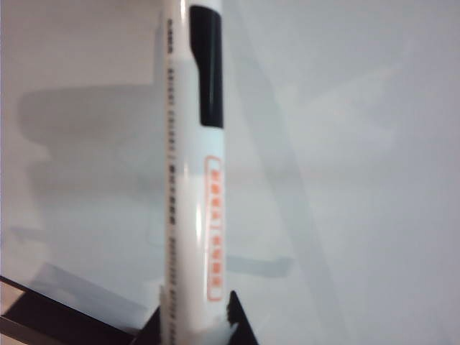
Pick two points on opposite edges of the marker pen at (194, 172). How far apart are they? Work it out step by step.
Actual size ≈ 1.5 cm
Opposite edges: (167, 172), (224, 172)
Size in pixels = 224 − 167 = 57 px
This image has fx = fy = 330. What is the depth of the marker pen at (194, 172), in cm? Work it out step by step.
Distance from the camera = focal length × actual size / size in pixels = 330 × 1.5 / 57 = 8.7 cm
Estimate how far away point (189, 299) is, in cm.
8.3
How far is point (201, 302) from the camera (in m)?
0.083
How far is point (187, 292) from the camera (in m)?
0.083
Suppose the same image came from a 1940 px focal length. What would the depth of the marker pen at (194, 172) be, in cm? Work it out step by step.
Distance from the camera = focal length × actual size / size in pixels = 1940 × 1.5 / 57 = 51.1 cm
